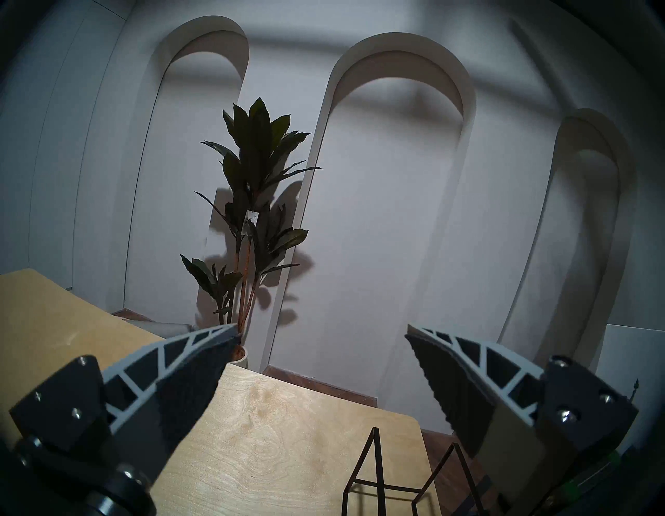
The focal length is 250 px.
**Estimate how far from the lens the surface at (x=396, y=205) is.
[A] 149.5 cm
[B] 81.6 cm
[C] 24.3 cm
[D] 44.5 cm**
A

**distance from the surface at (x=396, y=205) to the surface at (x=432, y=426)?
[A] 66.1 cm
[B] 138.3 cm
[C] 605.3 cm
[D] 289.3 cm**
B

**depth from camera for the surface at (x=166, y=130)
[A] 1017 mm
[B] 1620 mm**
B

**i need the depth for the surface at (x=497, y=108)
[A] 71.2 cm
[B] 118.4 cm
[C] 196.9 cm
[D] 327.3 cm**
B

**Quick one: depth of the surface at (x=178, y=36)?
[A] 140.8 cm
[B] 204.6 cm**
A

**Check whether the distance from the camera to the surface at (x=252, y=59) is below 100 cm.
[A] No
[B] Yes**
A

